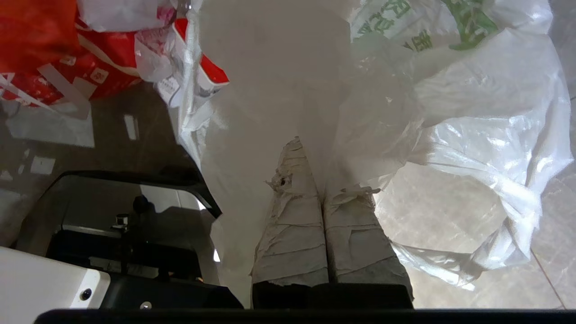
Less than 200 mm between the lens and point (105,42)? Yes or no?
no

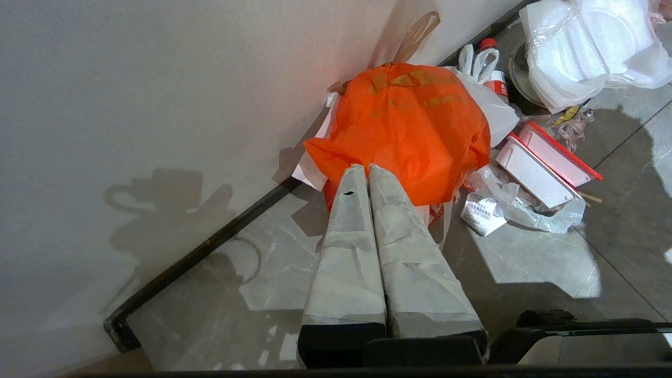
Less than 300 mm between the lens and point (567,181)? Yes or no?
no

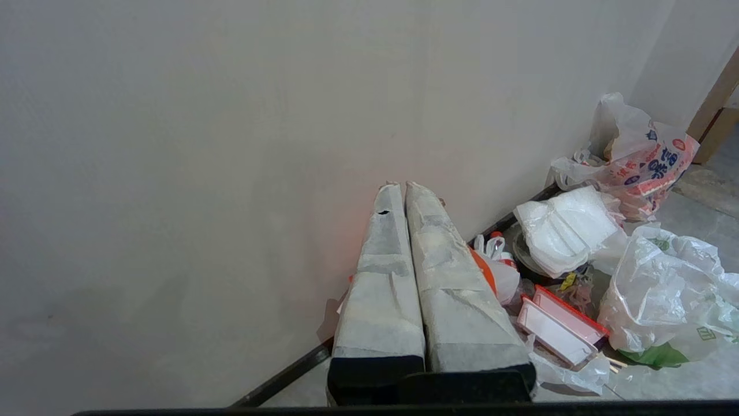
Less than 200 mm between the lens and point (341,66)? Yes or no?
no

